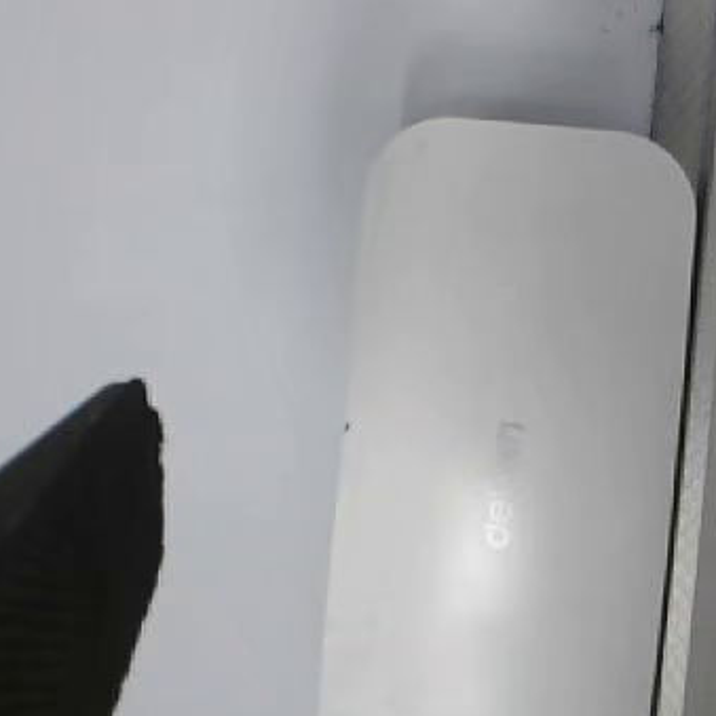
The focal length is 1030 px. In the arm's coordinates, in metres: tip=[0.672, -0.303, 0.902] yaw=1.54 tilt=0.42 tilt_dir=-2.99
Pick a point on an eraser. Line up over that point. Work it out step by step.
Eraser: pixel (512, 455)
Spot straight below the gripper: (484, 345)
Gap right in the picture ~ 0.006 m
Gap up in the picture ~ -0.022 m
Picture right, in the arm's axes = (cos(yaw), sin(yaw)) = (cos(1.54), sin(1.54)) = (0.031, 1.000)
Picture up, in the arm's axes = (-sin(yaw), cos(yaw)) = (-1.000, 0.031)
Move = gap right * picture right + gap up * picture up = 0.006 * (0.031, 1.000) + (-0.022) * (-1.000, 0.031) = (0.022, 0.005) m
Goal = tip + move = (0.672, -0.303) + (0.022, 0.005) = (0.694, -0.298) m
Distance to move = sqrt(0.022**2 + 0.005**2) = 0.023 m
Already lined up (within 0.02 m)? 0.023 >= 0.02, so no
